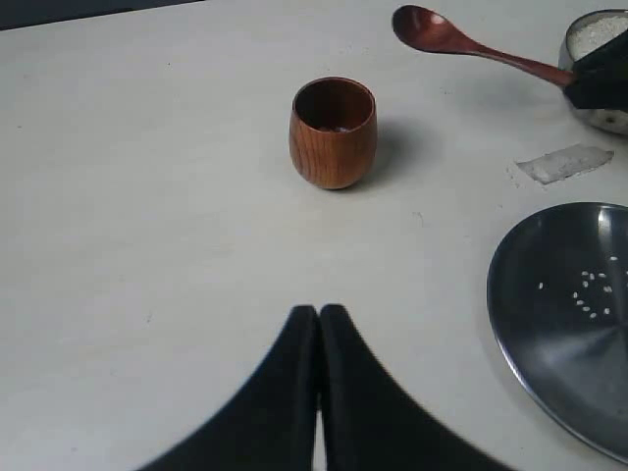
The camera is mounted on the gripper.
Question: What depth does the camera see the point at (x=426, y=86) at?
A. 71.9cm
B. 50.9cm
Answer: B

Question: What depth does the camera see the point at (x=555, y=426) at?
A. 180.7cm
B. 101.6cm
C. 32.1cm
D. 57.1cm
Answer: C

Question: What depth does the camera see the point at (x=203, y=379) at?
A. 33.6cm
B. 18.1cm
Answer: A

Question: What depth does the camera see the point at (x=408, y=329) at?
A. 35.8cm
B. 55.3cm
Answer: A

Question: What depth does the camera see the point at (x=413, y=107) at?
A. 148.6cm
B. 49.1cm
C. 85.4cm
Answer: B

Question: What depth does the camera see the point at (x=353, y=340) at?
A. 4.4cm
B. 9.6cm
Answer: B

